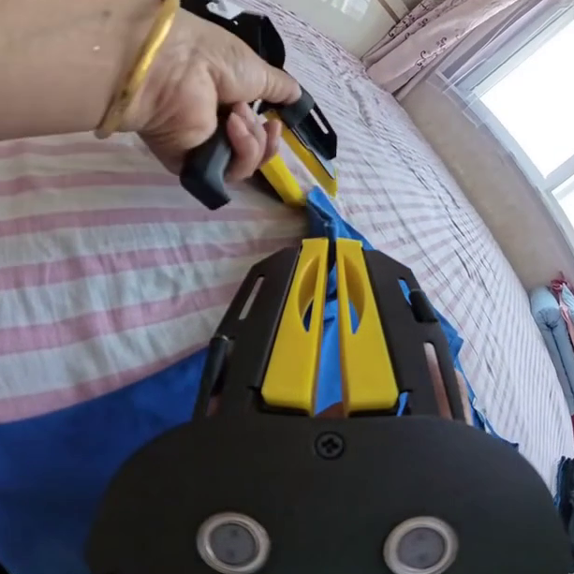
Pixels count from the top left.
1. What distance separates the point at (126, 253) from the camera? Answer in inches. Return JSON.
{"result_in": 8.3}
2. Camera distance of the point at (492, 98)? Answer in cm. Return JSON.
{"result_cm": 152.4}
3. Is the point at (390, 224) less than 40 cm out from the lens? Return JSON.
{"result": false}
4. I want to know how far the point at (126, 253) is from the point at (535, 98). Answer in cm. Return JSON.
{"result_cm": 299.7}
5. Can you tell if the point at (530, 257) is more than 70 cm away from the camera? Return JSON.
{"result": true}
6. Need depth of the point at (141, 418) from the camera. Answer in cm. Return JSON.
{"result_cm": 16.1}
